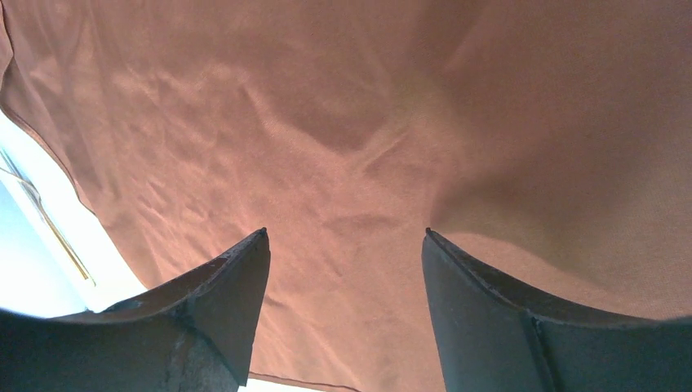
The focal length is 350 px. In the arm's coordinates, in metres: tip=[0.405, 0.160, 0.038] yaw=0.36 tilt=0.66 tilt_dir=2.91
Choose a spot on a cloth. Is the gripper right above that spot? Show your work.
Cloth: at (344, 122)
Spot straight below the gripper: (375, 207)
Gap right in the image ≈ -0.016 m
Gap up in the image ≈ 0.039 m
Image right, in the arm's axes = (cos(yaw), sin(yaw)) = (cos(0.36), sin(0.36)) = (0.936, 0.352)
Image up, in the arm's axes = (-sin(yaw), cos(yaw)) = (-0.352, 0.936)
Move = gap right × image right + gap up × image up = -0.016 × (0.936, 0.352) + 0.039 × (-0.352, 0.936) = (-0.029, 0.031) m
New position = tip + move = (0.405, 0.160) + (-0.029, 0.031) = (0.376, 0.191) m
Length of the move = √((-0.029)² + 0.031²) = 0.042 m
Lined up (within 0.02 m)? 0.042 ≥ 0.02, so no
